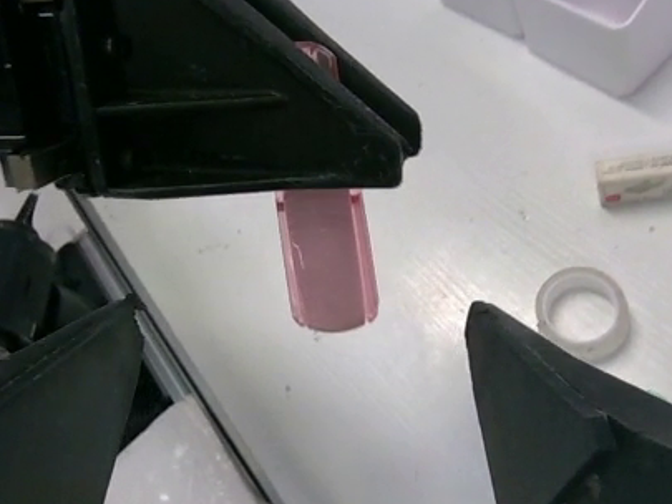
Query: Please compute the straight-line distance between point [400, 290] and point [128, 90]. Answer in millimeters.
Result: 295 mm
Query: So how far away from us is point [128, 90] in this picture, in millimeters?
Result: 169 mm
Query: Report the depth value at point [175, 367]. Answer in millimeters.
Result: 480 mm
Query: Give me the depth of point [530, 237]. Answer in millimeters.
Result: 417 mm
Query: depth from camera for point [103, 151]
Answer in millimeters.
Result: 167 mm
